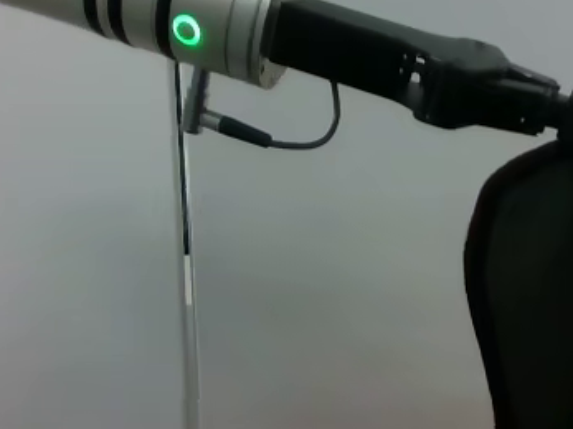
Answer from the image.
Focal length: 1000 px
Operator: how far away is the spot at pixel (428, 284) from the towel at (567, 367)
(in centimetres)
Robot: 28.6 cm
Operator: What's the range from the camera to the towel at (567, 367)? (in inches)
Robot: 17.7 in
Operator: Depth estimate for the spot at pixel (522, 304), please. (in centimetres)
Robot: 45.5 cm
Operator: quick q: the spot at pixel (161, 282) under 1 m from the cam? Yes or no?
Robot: yes
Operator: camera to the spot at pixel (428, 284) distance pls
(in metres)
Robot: 0.734 m
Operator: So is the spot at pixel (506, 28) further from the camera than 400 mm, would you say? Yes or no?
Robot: yes
